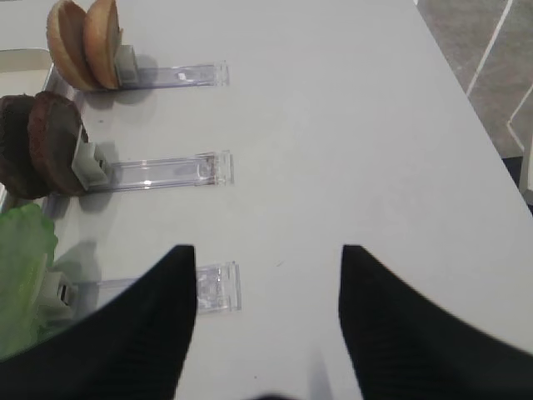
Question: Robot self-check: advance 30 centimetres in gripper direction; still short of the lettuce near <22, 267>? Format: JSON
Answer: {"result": false}

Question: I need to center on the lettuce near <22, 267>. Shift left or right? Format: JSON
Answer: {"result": "left"}

